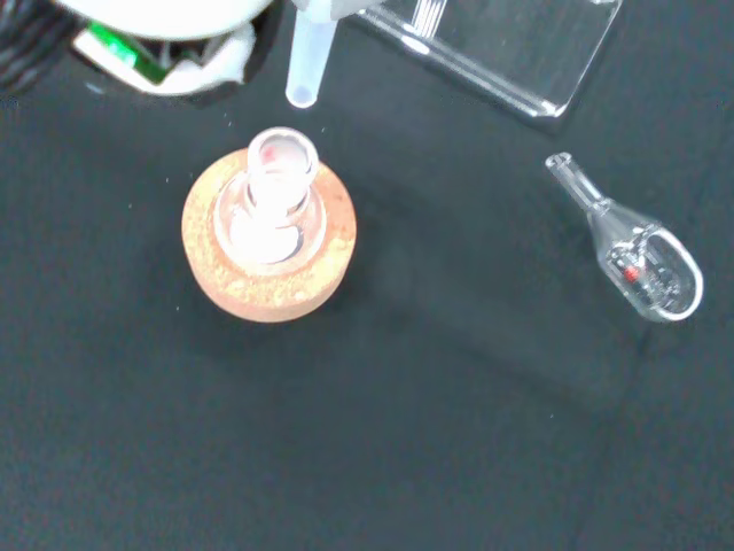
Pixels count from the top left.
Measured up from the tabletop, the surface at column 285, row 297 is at 0.027 m.
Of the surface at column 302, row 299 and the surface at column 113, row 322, the surface at column 302, row 299 is higher.
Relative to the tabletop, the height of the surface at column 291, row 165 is 0.077 m.
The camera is 0.331 m above the tabletop.
